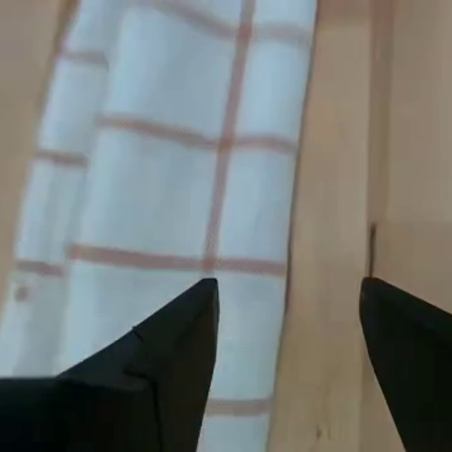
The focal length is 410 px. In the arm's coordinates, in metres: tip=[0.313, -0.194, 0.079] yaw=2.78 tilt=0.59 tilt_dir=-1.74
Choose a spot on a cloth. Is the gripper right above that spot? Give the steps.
Cloth: pixel (160, 188)
Where the gripper would land: (302, 310)
Gap right in the picture ≈ -0.071 m
Gap up in the picture ≈ 0.062 m
Picture right, in the arm's axes = (cos(yaw), sin(yaw)) = (cos(2.78), sin(2.78)) = (-0.935, 0.354)
Picture up, in the arm's axes = (-sin(yaw), cos(yaw)) = (-0.354, -0.935)
Move = gap right · picture right + gap up · picture up = -0.071 · (-0.935, 0.354) + 0.062 · (-0.354, -0.935) = (0.044, -0.083) m
New position = tip + move = (0.313, -0.194) + (0.044, -0.083) = (0.357, -0.277) m
Length of the move = √(0.044² + (-0.083)²) = 0.094 m
Lined up (within 0.02 m)? 0.094 ≥ 0.02, so no
